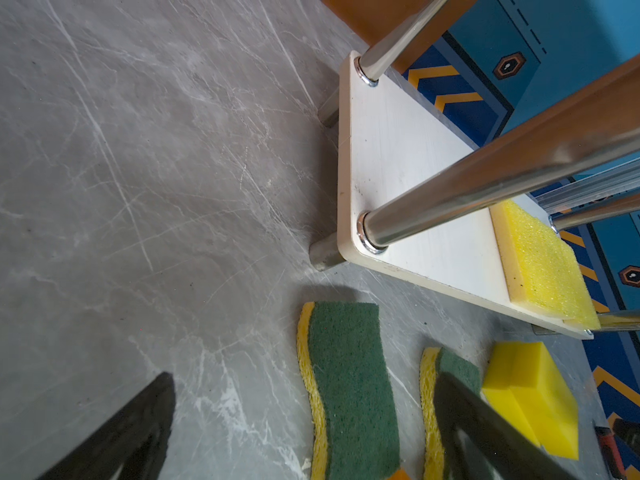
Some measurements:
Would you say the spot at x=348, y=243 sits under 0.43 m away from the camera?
Yep.

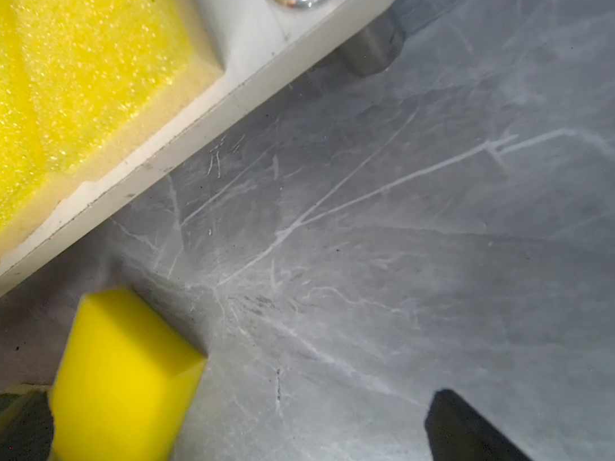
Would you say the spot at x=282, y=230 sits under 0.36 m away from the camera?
Yep.

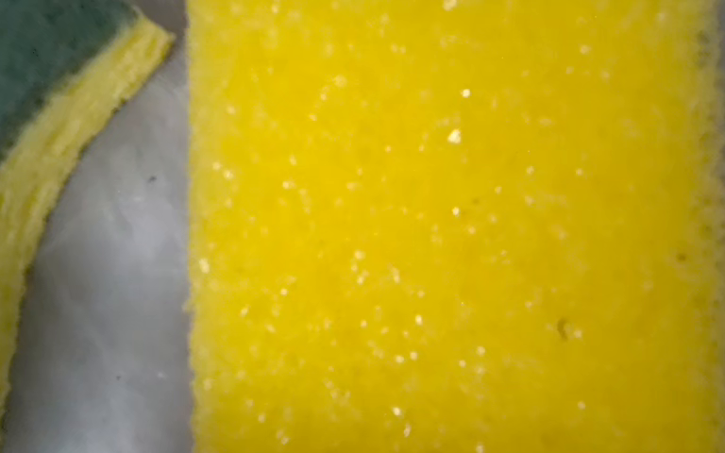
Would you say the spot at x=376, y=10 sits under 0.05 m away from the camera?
Nope.

